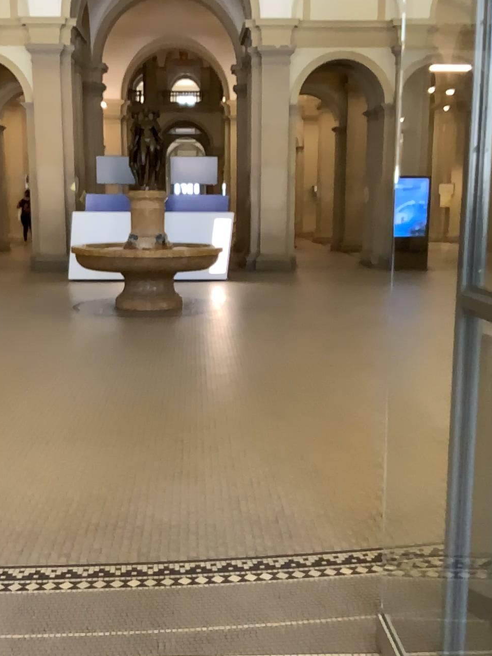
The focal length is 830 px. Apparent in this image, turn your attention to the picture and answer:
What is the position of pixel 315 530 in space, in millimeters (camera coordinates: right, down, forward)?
(296, 869, 3533)

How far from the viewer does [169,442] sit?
15.5 ft

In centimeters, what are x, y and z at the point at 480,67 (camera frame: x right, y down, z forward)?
(61, -68, 218)

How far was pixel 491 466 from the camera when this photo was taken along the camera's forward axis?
356 cm

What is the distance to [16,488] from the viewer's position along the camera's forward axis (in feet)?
13.0

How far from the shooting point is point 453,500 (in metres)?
2.46

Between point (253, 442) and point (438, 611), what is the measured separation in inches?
79.6

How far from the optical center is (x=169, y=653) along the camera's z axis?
2573mm

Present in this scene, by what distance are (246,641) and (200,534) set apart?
34.0 inches

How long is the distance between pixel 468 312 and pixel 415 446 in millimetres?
2575

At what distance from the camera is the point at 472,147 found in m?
2.25

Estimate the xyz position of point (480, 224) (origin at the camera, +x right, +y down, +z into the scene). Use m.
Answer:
(0.64, -0.28, 2.27)

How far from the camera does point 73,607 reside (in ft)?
9.34

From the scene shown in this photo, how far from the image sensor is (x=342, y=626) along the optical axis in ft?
9.01

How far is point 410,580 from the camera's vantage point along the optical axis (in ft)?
10.1
